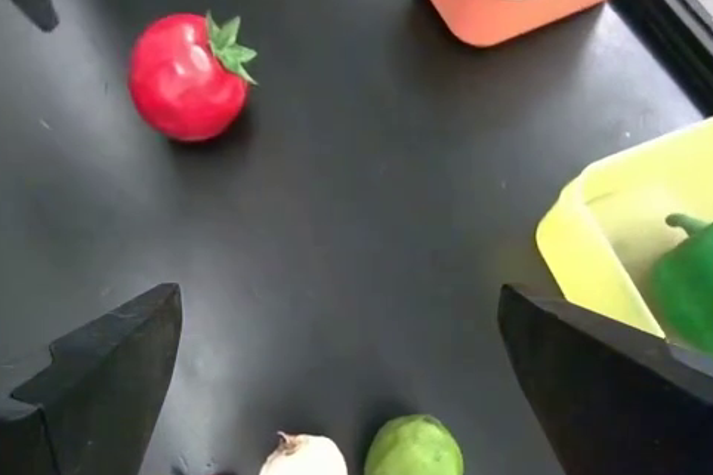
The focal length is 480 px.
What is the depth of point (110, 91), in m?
0.320
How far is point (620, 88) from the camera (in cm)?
32.4
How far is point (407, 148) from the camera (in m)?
0.309
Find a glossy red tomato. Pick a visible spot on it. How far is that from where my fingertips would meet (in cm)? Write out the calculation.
Where the fingertips would meet: at (353, 309), depth ≈ 10.9 cm
Glossy red tomato: at (187, 77), depth ≈ 25.1 cm
Ahead = object depth - fingertip depth = 25.1 - 10.9 = 14.2 cm
Right of the fingertips ≈ -7.3 cm
Down from the fingertips ≈ -9.7 cm
Distance = √(ahead² + right² + down²) = √(14.2² + (-7.3)² + (-9.7)²) = 18.7 cm
